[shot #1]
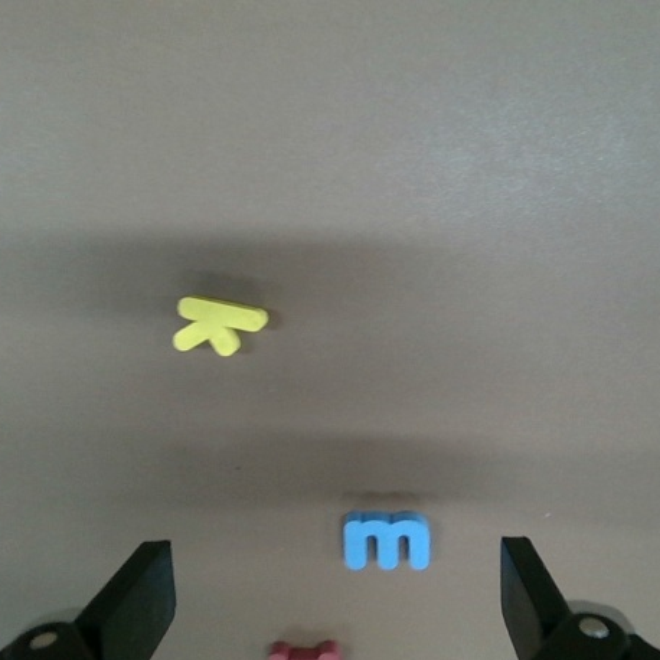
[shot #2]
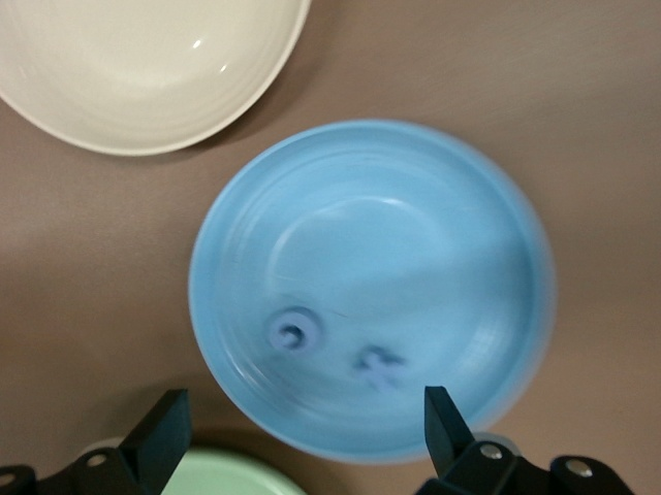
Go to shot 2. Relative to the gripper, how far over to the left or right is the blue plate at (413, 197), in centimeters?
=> Right 6 cm
